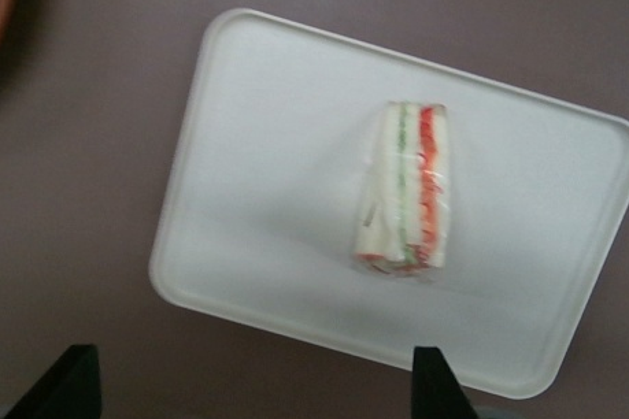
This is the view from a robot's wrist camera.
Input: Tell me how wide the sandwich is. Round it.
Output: 7 cm.
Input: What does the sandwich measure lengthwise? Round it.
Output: 14 cm.
